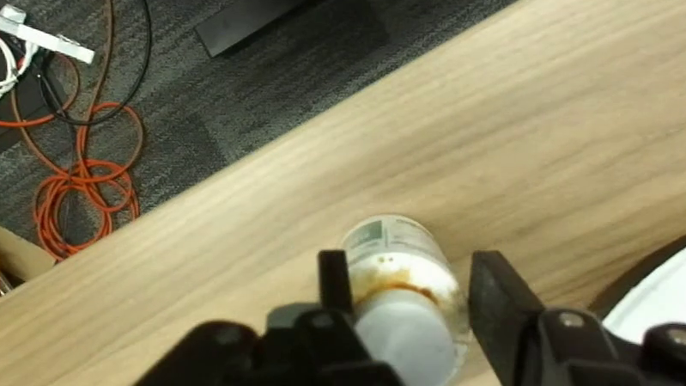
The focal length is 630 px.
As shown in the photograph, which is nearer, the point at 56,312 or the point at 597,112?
the point at 597,112

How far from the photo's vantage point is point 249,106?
1331 mm

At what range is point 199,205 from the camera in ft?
0.815

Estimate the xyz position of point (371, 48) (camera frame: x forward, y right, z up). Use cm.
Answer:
(130.3, 5.6, 29.5)

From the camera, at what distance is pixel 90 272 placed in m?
0.255

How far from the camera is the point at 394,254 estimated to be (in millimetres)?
178

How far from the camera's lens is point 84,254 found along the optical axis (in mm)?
254

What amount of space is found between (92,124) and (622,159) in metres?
1.297

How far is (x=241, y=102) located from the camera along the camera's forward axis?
4.366ft

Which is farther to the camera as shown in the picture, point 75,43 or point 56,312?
point 75,43

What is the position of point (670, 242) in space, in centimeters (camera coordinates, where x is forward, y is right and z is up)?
(24.1, 12.0, -1.9)

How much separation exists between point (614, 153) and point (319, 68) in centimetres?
111.2

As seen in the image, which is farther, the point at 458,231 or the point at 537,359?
the point at 458,231

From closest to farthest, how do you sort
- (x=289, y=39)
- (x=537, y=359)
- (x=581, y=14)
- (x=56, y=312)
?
(x=537, y=359), (x=581, y=14), (x=56, y=312), (x=289, y=39)

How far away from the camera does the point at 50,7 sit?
1.313m

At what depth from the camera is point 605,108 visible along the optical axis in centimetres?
23.6

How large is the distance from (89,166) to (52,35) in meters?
0.287

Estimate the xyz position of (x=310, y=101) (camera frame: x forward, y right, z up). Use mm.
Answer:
(1325, -70, 191)

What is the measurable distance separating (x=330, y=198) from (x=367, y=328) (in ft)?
0.298

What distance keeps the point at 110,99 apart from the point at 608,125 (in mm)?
1269

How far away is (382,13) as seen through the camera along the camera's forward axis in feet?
4.237

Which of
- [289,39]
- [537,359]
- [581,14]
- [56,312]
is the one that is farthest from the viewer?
[289,39]

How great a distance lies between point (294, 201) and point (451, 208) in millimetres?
60
